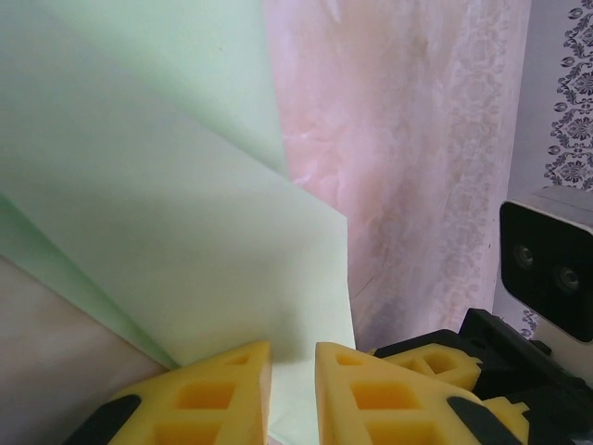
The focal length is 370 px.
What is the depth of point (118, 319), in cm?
6.7
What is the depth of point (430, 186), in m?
0.210
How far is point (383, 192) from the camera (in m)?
0.157
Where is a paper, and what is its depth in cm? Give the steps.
Pixel: (210, 249)
Endpoints: (107, 294), (224, 141)
Apparent size = sqrt((224 - 107)^2 + (294 - 141)^2) = 193 px
Real size: about 3.6 cm
Depth = focal length * real size / apparent size = 370 * 3.6 / 193 = 6.9 cm
